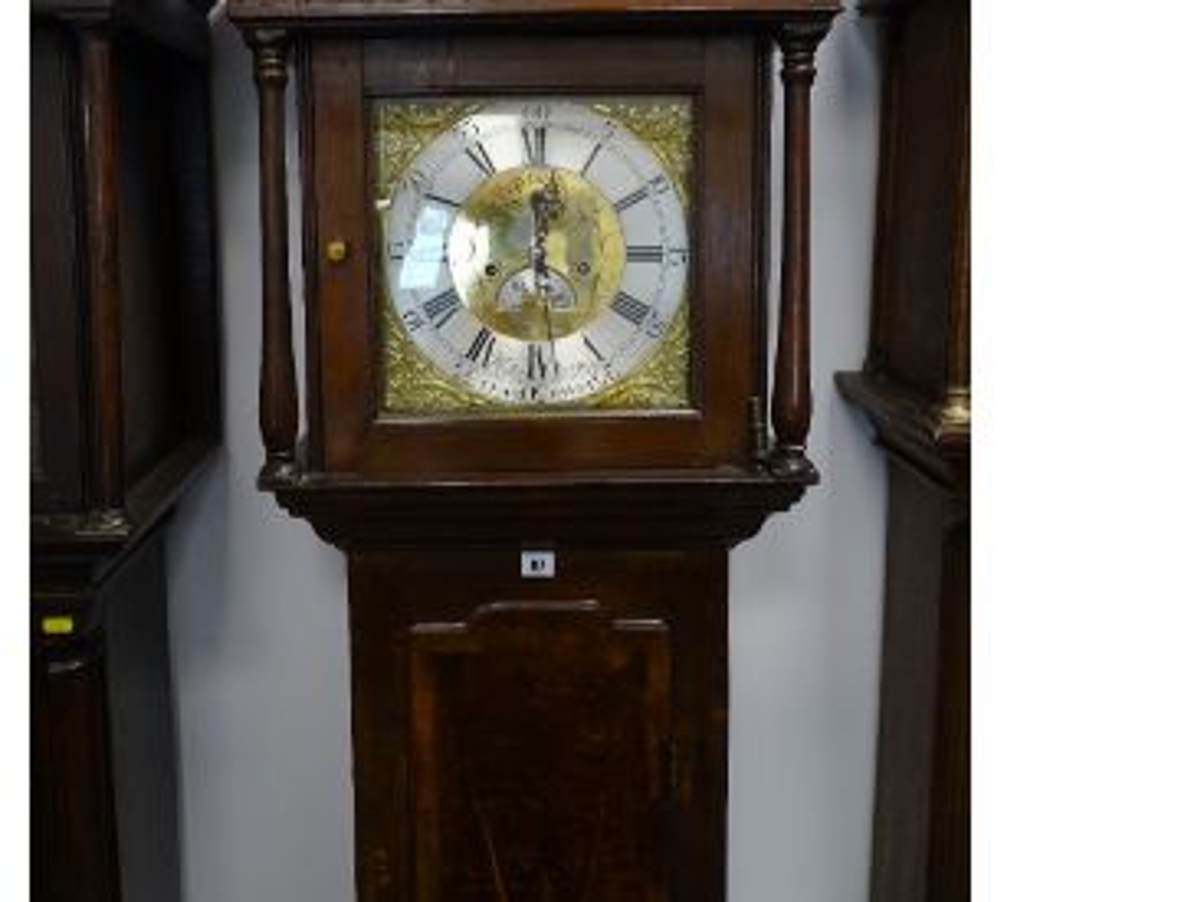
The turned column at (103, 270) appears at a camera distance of 113cm.
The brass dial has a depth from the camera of 113cm.
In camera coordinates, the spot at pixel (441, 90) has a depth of 111cm.
